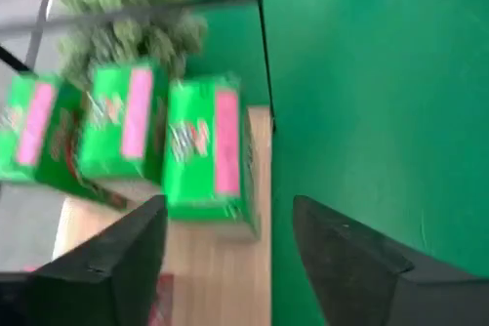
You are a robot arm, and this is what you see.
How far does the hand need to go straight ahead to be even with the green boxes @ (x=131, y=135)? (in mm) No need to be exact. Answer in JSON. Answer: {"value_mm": 69}
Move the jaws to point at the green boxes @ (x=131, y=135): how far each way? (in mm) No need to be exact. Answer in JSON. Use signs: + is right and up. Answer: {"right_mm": -49, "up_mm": 6}
